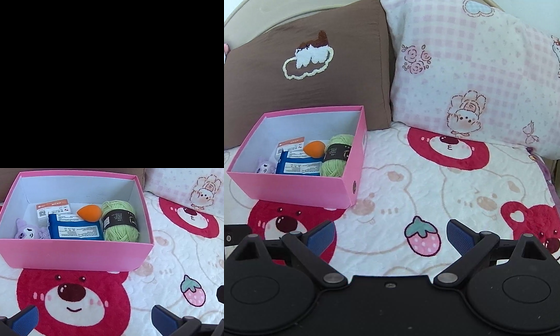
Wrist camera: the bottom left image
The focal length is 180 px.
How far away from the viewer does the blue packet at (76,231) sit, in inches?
The blue packet at (76,231) sits about 15.4 inches away.
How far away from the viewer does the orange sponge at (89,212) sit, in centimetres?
Close to 38.6 centimetres.
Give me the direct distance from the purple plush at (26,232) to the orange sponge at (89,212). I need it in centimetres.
The distance is about 14.5 centimetres.
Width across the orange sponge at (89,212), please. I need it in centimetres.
3.9 centimetres or so.
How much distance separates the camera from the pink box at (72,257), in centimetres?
It's roughly 33.0 centimetres from the lens.
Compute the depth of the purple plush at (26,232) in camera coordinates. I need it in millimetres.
I'd estimate 369 millimetres.
